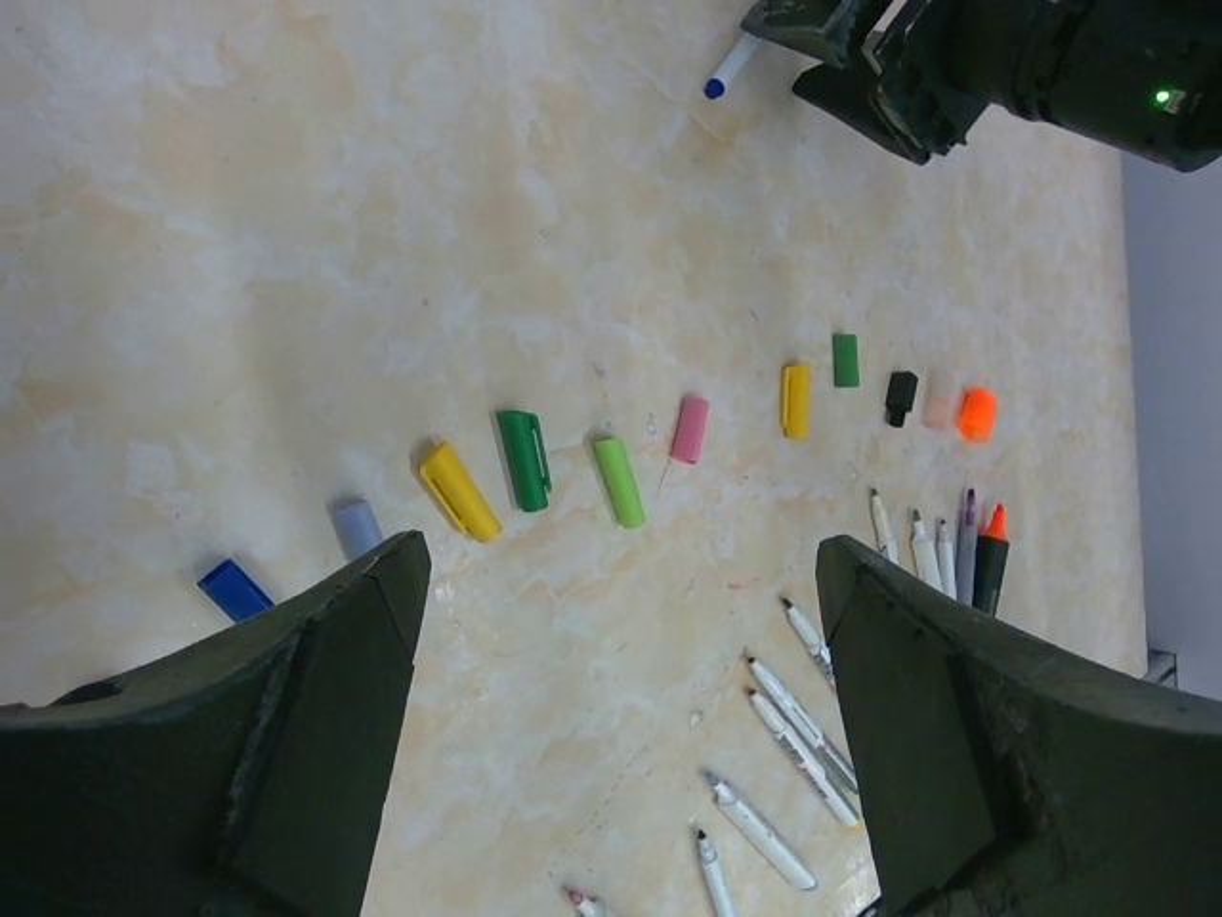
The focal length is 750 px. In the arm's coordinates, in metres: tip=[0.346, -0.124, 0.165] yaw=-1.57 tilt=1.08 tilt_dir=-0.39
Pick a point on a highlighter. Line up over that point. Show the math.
Highlighter: pixel (443, 472)
Where the gripper would land: (388, 539)
Gap right in the picture ~ 0.017 m
Gap up in the picture ~ 0.024 m
Picture right, in the arm's axes = (cos(yaw), sin(yaw)) = (cos(-1.57), sin(-1.57)) = (0.001, -1.000)
Picture up, in the arm's axes = (-sin(yaw), cos(yaw)) = (1.000, 0.001)
Move = gap right * picture right + gap up * picture up = 0.017 * (0.001, -1.000) + 0.024 * (1.000, 0.001) = (0.024, -0.017) m
Target = tip + move = (0.346, -0.124) + (0.024, -0.017) = (0.370, -0.141) m
Length of the move = sqrt(0.024**2 + (-0.017)**2) = 0.029 m
Lined up to begin with (within 0.02 m)? 0.029 >= 0.02, so no
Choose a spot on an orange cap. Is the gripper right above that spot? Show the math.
Orange cap: pixel (978, 415)
Where the gripper would land: (388, 539)
Gap right in the picture ~ 0.403 m
Gap up in the picture ~ 0.078 m
Picture right, in the arm's axes = (cos(yaw), sin(yaw)) = (cos(-1.57), sin(-1.57)) = (0.001, -1.000)
Picture up, in the arm's axes = (-sin(yaw), cos(yaw)) = (1.000, 0.001)
Move = gap right * picture right + gap up * picture up = 0.403 * (0.001, -1.000) + 0.078 * (1.000, 0.001) = (0.078, -0.403) m
Target = tip + move = (0.346, -0.124) + (0.078, -0.403) = (0.424, -0.527) m
Length of the move = sqrt(0.078**2 + (-0.403)**2) = 0.410 m
Lined up (within 0.02 m)? 0.410 >= 0.02, so no
